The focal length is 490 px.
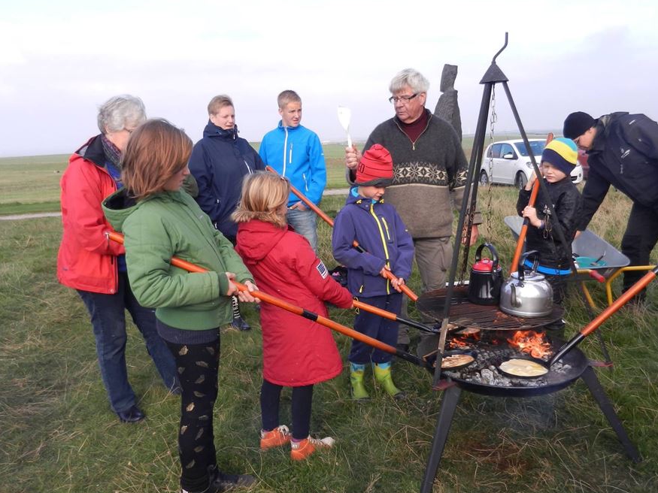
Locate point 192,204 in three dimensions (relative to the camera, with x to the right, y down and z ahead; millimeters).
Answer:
(-698, -214, 2529)

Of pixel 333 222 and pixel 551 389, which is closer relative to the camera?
pixel 551 389

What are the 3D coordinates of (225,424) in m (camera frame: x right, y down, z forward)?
(-0.69, 1.20, 3.31)

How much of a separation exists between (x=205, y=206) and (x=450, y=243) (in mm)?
2169

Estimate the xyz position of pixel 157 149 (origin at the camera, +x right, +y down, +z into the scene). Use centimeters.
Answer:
(-75, -42, 215)

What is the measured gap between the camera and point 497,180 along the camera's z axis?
1753cm

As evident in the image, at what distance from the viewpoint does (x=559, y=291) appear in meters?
4.07

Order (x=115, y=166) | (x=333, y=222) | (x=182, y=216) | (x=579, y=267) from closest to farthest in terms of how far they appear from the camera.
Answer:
1. (x=182, y=216)
2. (x=115, y=166)
3. (x=333, y=222)
4. (x=579, y=267)

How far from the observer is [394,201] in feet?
13.2

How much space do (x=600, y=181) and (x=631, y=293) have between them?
261cm

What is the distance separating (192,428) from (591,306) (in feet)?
8.42

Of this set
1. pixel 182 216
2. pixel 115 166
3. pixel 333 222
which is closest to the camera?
pixel 182 216

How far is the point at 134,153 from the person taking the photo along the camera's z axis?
2157 millimetres

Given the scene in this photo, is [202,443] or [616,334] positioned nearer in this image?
[202,443]

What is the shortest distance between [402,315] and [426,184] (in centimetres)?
108

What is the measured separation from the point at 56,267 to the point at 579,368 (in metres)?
8.04

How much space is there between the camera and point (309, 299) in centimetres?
280

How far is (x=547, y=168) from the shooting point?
13.3 ft

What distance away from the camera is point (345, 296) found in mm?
2840

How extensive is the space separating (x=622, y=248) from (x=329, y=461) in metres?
3.62

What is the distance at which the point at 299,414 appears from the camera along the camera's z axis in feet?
9.34

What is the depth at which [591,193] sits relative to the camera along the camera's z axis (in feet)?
15.4

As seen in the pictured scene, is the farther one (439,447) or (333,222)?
(333,222)
